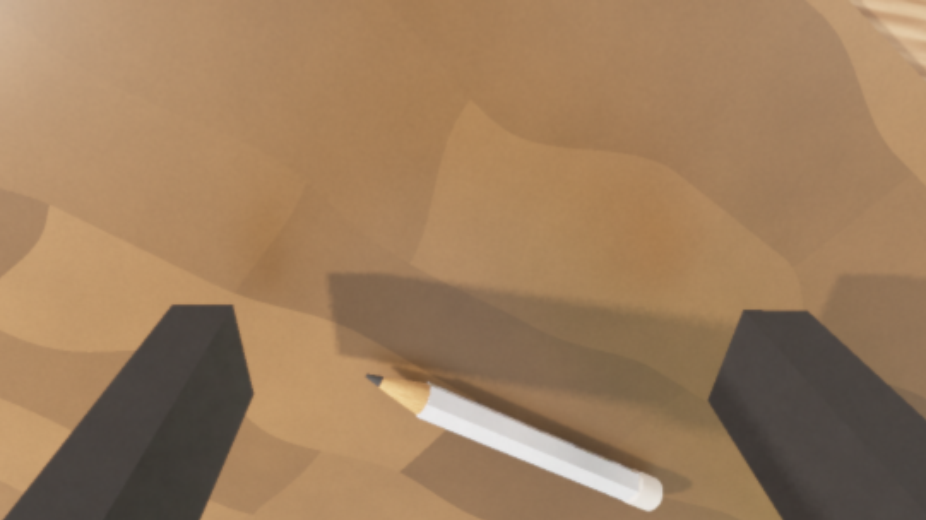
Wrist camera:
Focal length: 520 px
Which is in closer range of the fingertips, the pencil or point (x=81, y=122)?
a. point (x=81, y=122) b. the pencil
b. the pencil

What is the forward (approach-axis) distance from the jaw tips to point (x=637, y=36)?
a. 1.1 cm b. 4.1 cm c. 2.1 cm d. 7.8 cm
c. 2.1 cm

